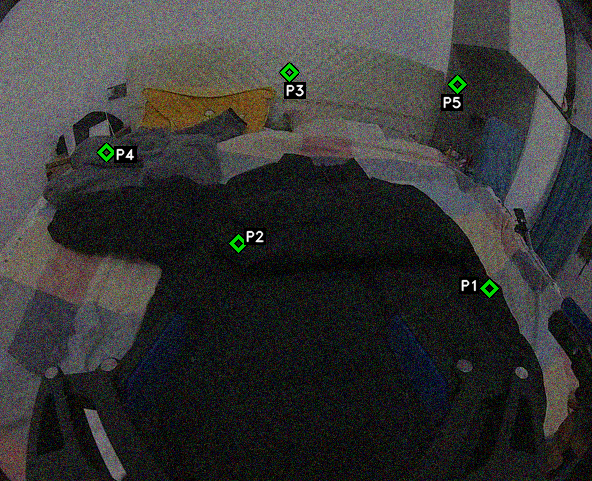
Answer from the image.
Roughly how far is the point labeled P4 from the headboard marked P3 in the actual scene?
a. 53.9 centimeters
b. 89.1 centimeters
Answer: b
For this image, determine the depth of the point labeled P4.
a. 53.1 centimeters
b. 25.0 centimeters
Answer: a
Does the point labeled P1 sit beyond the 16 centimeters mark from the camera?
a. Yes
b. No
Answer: a
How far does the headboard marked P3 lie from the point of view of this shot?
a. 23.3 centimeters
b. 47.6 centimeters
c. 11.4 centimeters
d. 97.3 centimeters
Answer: d
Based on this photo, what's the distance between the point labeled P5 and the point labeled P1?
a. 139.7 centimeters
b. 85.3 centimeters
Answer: a
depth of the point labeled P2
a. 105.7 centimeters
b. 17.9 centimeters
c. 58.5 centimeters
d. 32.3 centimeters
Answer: d
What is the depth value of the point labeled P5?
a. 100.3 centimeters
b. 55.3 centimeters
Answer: a
